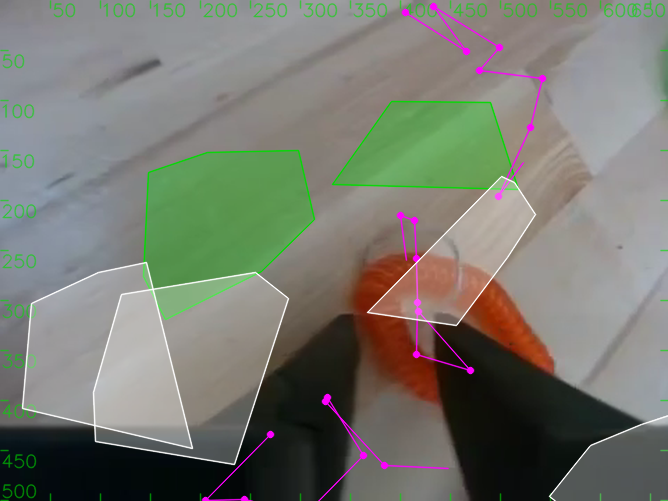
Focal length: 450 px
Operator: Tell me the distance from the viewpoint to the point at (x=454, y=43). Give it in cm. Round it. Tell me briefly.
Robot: Roughly 13 cm.
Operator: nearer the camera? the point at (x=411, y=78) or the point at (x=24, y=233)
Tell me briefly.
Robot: The point at (x=24, y=233) is nearer.
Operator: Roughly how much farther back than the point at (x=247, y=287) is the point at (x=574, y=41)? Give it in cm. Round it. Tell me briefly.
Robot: Depth difference is 5 cm.
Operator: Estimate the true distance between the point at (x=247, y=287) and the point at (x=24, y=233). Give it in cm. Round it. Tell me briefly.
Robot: Roughly 4 cm in a straight line.
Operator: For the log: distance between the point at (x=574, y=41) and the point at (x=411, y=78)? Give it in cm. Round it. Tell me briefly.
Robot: Looks like 7 cm.
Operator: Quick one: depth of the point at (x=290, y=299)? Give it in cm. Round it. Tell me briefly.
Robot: Roughly 10 cm.
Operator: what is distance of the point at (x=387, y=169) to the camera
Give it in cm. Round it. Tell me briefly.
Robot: Roughly 11 cm from the viewpoint.
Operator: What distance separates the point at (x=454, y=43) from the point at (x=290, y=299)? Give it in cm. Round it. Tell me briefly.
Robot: That's roughly 9 cm.
